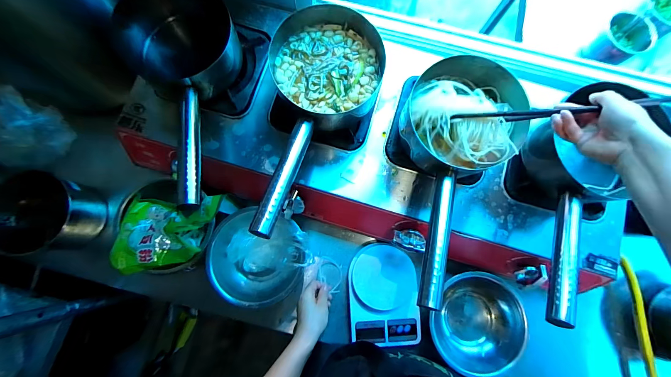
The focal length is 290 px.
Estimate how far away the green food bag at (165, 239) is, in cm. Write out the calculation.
Opposite edges: (111, 265), (221, 195)
True span ≈ 25.1 cm
Span in the image = √((221 - 111)² + (265 - 195)²) = 130 px
Depth = focal length · true span / span in the image = 290 · 25.1 / 130 = 56.0 cm
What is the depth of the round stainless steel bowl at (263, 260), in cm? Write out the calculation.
Opposite edges: (205, 256), (309, 256)
True span ≈ 20.2 cm
Span in the image = 309 - 205 = 104 px
Depth = focal length · true span / span in the image = 290 · 20.2 / 104 = 56.3 cm
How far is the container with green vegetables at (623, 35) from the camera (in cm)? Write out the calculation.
Opposite edges: (579, 55), (656, 30)
True span ≈ 20.7 cm
Span in the image = √((656 - 579)² + (55 - 30)²) = 81 px
Depth = focal length · true span / span in the image = 290 · 20.7 / 81 = 74.1 cm
